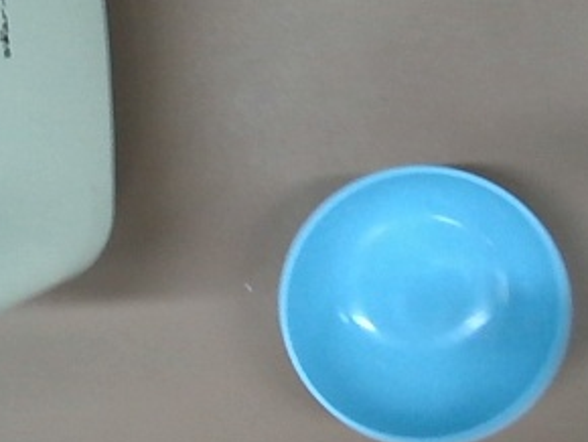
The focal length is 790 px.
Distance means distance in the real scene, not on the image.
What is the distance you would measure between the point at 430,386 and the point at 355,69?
16.5 centimetres

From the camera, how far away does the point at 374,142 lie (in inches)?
15.91

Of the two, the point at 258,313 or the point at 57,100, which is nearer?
the point at 57,100

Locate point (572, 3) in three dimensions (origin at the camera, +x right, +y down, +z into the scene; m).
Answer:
(0.138, -0.108, 0.378)

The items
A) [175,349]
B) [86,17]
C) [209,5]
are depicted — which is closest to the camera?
[86,17]

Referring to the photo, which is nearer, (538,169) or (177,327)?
(538,169)

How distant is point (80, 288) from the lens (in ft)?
1.440

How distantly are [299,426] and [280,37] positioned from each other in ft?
0.681

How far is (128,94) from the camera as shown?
1.379 feet

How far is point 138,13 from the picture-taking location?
1.359ft

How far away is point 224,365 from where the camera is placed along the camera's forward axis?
16.99 inches

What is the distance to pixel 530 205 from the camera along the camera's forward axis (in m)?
0.396

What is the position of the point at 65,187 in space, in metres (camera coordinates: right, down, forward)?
(-0.099, -0.014, 0.353)

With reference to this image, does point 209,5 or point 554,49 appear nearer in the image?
point 554,49

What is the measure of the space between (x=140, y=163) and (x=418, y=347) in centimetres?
17.5

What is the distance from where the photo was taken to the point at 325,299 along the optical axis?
0.397 metres

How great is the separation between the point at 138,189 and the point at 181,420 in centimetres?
12.9

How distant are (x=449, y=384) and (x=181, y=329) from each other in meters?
0.147

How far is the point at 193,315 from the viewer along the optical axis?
43.1 cm

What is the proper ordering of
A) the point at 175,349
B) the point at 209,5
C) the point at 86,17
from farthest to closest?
the point at 175,349 > the point at 209,5 > the point at 86,17

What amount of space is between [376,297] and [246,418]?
0.337 ft

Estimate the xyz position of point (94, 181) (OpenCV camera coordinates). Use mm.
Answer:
(-94, -19, 383)

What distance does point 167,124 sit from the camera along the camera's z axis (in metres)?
0.419
